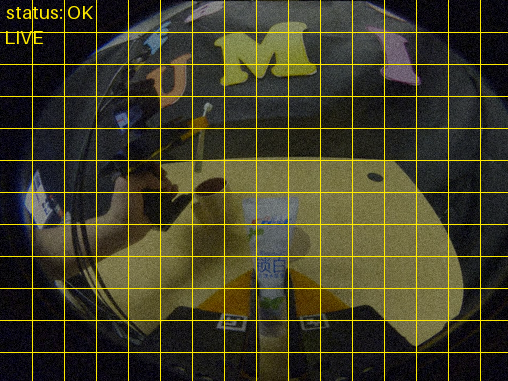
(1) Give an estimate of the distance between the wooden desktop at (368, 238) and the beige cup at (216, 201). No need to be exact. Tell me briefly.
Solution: Close to 12 inches.
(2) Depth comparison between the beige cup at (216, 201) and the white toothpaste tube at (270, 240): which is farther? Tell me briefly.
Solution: The beige cup, I'd say.
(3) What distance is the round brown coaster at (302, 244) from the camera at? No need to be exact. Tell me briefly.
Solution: Somewhere near 11 inches.
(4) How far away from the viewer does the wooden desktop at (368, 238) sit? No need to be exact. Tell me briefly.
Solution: Around 10 inches.
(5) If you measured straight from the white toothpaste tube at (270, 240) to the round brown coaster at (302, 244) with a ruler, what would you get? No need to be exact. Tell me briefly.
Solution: 8 inches or so.
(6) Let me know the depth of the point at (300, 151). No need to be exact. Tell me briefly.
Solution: About 23 inches from the camera.
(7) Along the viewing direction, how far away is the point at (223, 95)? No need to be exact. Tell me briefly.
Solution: Around 22 inches.
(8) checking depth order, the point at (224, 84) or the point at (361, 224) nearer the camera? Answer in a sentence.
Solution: The point at (361, 224) is nearer the lens.
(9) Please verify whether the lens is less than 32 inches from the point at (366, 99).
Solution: yes
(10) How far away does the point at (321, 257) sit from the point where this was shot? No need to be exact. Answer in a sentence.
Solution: The point at (321, 257) sits about 10 inches away.
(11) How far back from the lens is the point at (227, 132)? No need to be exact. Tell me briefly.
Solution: Maybe 24 inches.
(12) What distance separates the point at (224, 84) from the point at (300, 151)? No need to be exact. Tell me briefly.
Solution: approx 17 inches
